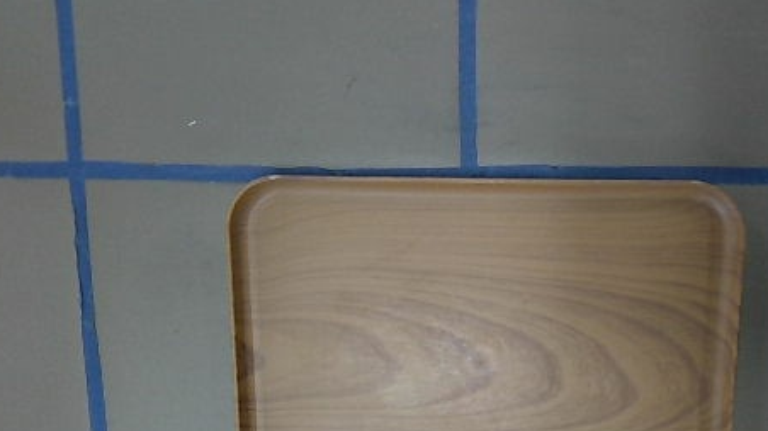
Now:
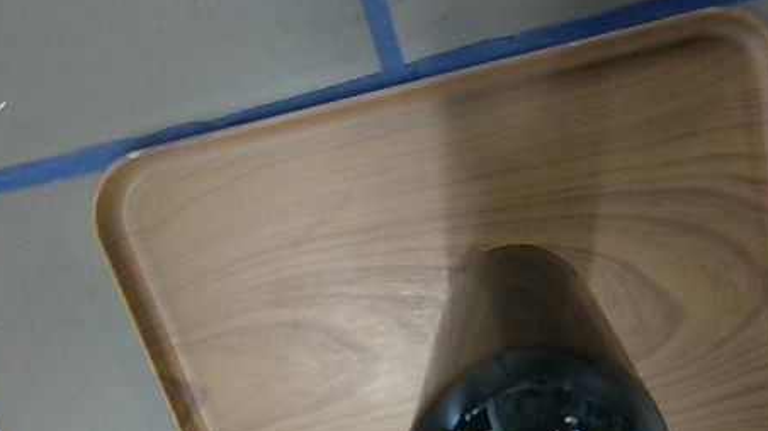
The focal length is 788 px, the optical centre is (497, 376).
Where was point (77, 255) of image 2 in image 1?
[206, 236]
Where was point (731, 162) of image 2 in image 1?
[692, 291]
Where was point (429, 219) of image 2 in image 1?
[465, 276]
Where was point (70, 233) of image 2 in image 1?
[207, 219]
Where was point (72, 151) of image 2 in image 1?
[229, 164]
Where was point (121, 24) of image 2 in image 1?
[293, 90]
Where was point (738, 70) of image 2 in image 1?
[709, 228]
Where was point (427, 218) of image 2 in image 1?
[464, 274]
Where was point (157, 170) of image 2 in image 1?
[284, 192]
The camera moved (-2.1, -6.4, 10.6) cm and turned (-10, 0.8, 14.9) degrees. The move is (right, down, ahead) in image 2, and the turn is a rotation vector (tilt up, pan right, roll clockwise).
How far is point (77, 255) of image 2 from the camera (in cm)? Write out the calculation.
Same point in image 1: (206, 236)
Lens distortion: small
Without the rotation = (206, 236) rotated by (10, -0.8, -14.9) degrees = (136, 175)
Disparity in y = 175 - 255 = -80 px
Pixels from centre = 175 - 376 = -201 px
Depth = (focal length · move down - pixels from centre · move ahead) / disparity = (788 · (-6.4) - (-201) · 10.6) / (-80) = (-5043.2 - (-2130.6)) / (-80) = -2912.6 / (-80) = 36.4 cm
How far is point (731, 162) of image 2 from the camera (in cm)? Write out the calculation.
Same point in image 1: (692, 291)
Lens distortion: small
Without the rotation = (692, 291) rotated by (10, -0.8, -14.9) degrees = (640, 101)
Disparity in x = 640 - 731 = -91 px
Pixels from centre = 640 - 497 = 143 px
Depth = (focal length · move right - pixels from centre · move ahead) / disparity = (788 · (-2.1) - 143 · 10.6) / (-91) = (-1654.8 - 1515.8) / (-91) = -3170.6 / (-91) = 34.8 cm
